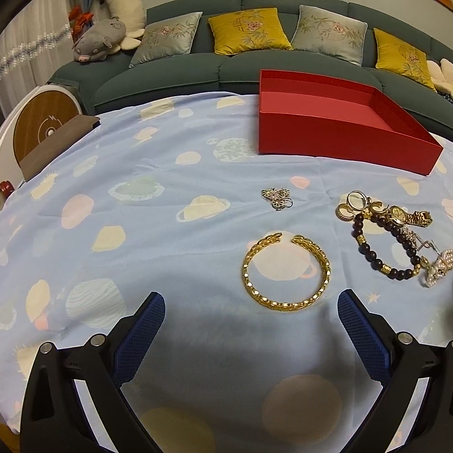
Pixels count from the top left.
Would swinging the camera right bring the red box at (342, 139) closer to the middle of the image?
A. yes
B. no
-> A
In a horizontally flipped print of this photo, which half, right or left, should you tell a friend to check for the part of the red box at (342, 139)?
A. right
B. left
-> B
